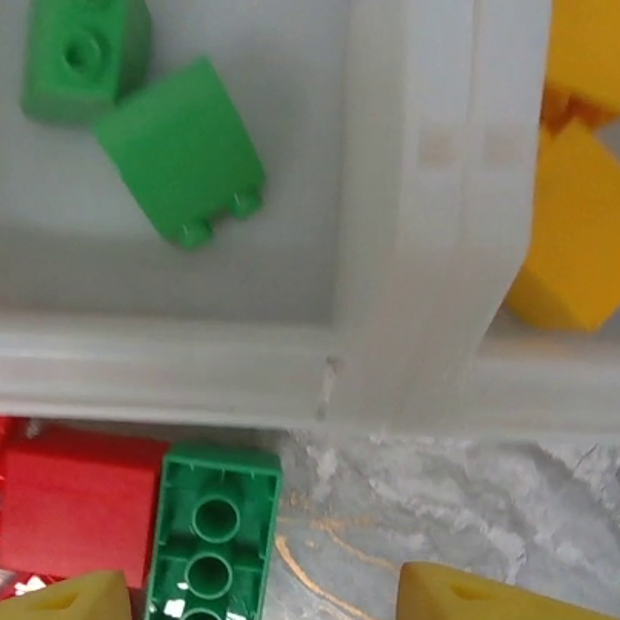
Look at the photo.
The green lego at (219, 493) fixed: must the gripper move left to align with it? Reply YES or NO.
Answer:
YES.
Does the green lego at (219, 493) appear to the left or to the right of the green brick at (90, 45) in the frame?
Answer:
right
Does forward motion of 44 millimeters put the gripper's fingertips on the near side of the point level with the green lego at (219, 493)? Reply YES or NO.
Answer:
YES.
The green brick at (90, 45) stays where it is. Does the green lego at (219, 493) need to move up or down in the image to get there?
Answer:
up
